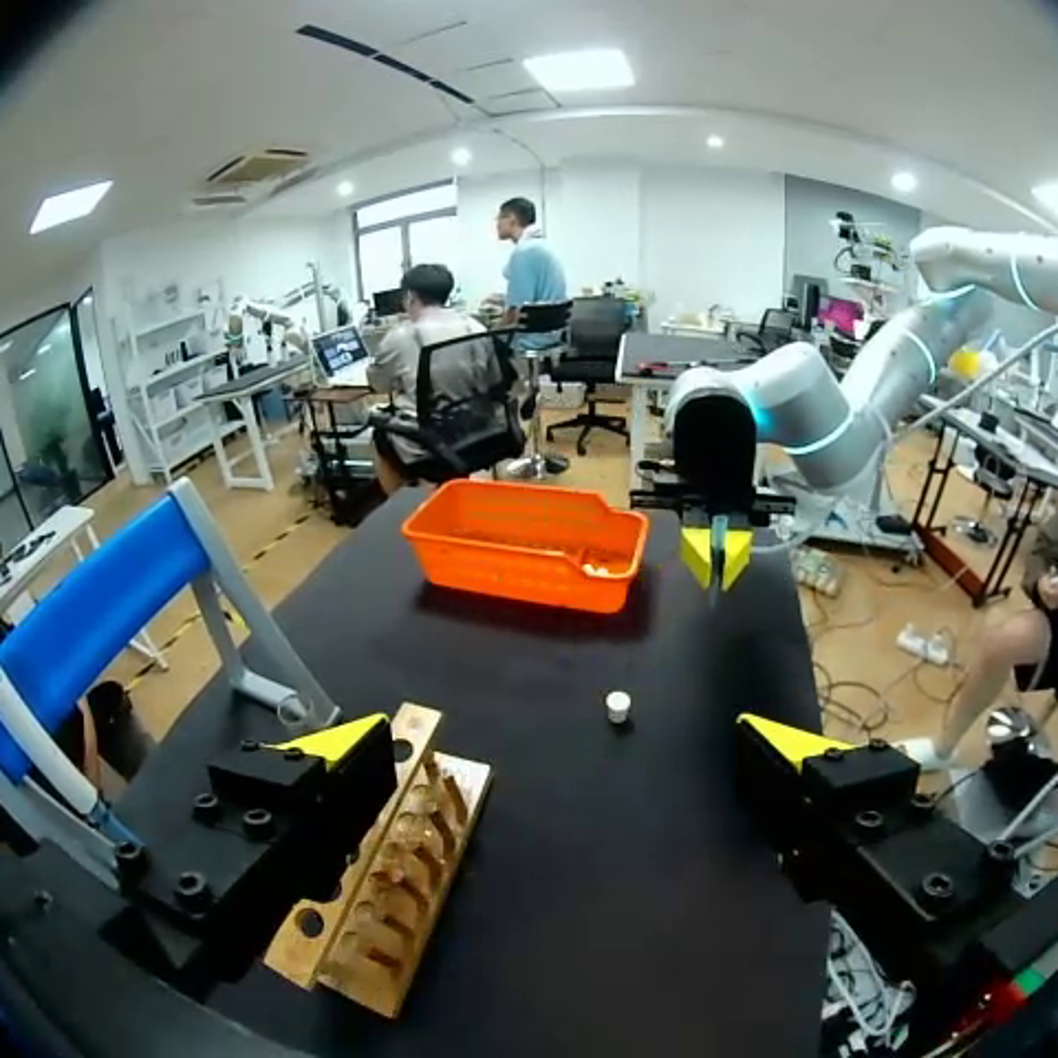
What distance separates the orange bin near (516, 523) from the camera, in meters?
Estimated at 0.664 m.
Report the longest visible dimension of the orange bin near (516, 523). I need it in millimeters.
Maybe 317 mm.
